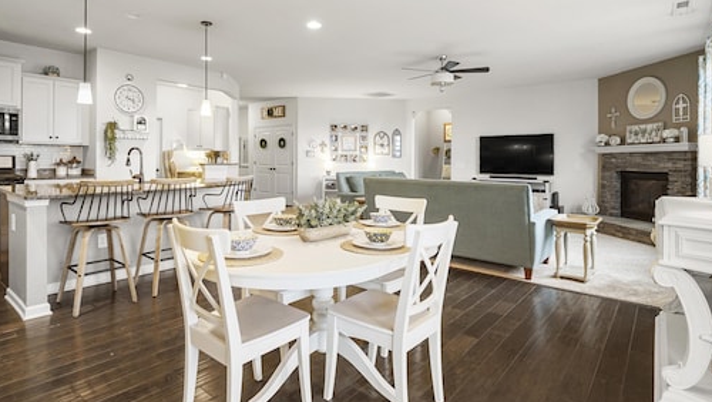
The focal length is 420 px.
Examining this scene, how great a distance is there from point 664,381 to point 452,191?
8.82 ft

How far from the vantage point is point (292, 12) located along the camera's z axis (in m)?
4.26

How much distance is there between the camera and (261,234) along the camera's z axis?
2.34 m

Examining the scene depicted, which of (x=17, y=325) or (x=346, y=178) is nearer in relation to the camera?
(x=17, y=325)

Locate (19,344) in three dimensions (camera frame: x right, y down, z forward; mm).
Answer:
(-2115, 898, 2559)

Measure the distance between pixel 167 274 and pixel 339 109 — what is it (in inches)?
259

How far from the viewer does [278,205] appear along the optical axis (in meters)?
2.96

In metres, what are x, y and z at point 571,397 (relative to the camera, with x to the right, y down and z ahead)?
(1.07, 0.97, 2.18)

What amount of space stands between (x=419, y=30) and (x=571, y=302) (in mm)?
3301

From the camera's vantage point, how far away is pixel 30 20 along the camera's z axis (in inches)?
170

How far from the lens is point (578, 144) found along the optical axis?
8.20m

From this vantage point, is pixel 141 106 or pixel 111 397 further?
pixel 141 106

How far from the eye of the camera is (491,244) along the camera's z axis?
448cm

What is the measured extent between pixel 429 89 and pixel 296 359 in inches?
304

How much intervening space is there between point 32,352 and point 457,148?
8.59 m

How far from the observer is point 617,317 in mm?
3296

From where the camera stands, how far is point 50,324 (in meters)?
2.88

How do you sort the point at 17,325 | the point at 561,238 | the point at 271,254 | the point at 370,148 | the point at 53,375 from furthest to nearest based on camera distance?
the point at 370,148 → the point at 561,238 → the point at 17,325 → the point at 53,375 → the point at 271,254

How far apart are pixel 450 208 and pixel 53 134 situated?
5101 millimetres

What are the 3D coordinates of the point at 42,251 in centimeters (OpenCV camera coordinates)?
(-234, 38, 304)

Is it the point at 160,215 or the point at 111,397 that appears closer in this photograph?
the point at 111,397

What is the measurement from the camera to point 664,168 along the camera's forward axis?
21.9 feet

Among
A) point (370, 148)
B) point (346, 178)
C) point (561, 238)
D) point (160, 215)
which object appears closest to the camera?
point (160, 215)
